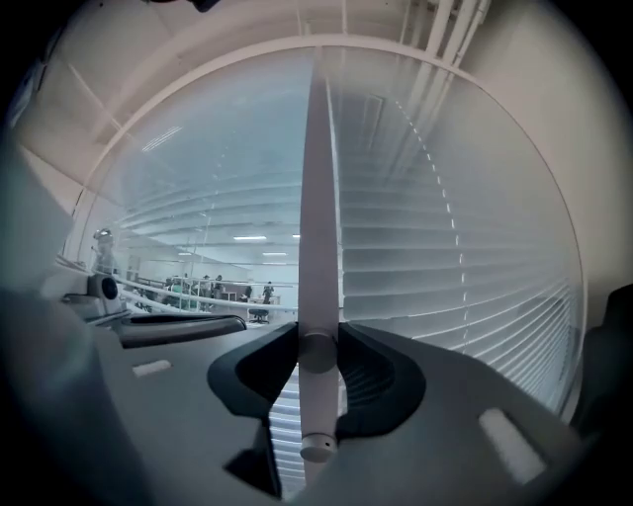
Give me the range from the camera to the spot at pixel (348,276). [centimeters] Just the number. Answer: 14.6
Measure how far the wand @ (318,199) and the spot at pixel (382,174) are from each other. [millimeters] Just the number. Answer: 113
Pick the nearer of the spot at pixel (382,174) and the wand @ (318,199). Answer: wand @ (318,199)
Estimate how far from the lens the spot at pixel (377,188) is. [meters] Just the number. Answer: 0.170
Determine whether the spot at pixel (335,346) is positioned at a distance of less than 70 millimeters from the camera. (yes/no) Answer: No.
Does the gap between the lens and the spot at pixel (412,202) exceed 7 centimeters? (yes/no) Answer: Yes.
